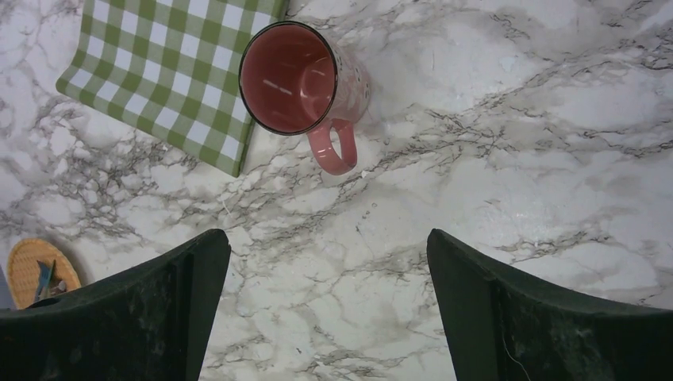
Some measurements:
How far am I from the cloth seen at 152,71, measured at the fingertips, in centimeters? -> The fingertips are 42.1 cm from the cloth seen at 152,71.
